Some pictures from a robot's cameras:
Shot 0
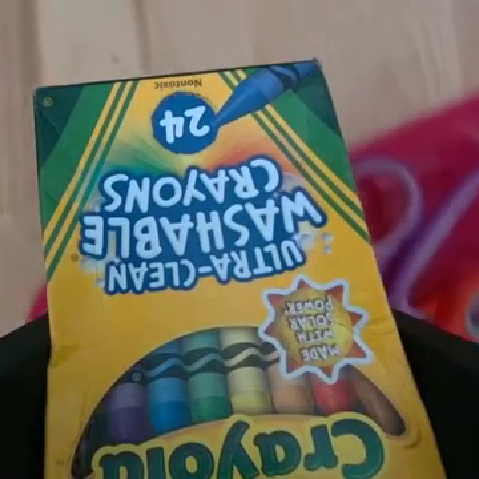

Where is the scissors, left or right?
right
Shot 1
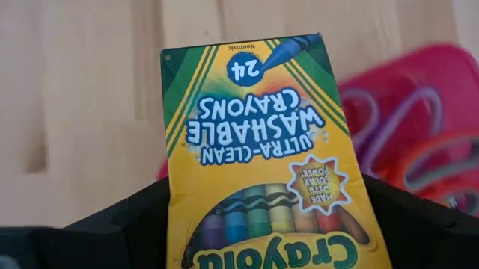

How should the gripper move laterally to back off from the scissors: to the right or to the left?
left
